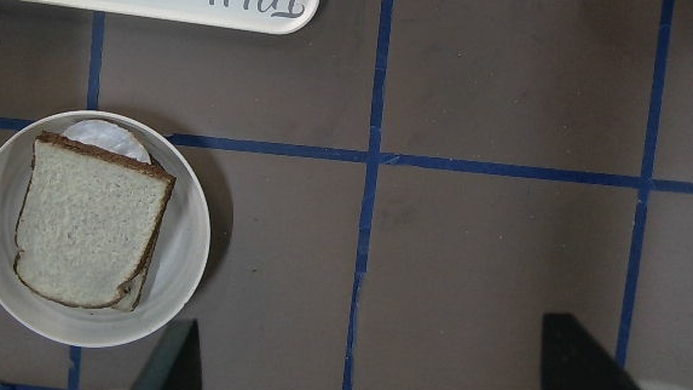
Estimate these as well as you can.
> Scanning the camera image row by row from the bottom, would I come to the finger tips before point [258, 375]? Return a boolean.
false
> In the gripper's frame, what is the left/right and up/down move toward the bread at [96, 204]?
left: 195mm / down: 36mm
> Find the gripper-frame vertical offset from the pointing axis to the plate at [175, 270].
down: 102mm
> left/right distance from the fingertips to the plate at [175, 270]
left: 141mm
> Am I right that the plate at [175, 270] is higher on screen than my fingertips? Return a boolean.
true
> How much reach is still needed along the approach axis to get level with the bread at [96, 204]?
around 283mm
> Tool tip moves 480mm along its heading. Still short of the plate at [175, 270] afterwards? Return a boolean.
false
